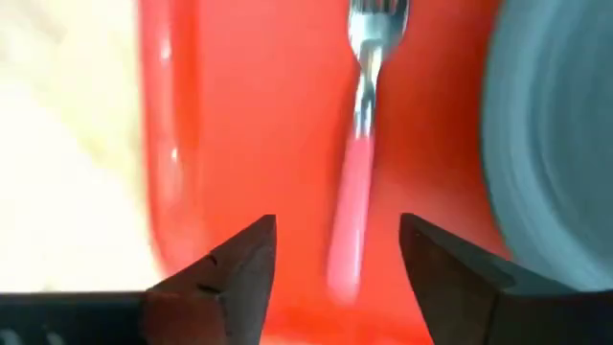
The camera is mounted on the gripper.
Find the fork. Give the pixel, then the depth in cm. Format: JSON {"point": [356, 153], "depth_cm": 16.0}
Is point (537, 203) or the tray at (244, 105) the nearer one? Format: JSON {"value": "point (537, 203)"}
Based on this photo, what's the distance between point (41, 115) and point (423, 113), in cm? Format: JSON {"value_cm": 24.1}
What is the depth value of point (522, 14), in cm? Format: JSON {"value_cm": 11.3}
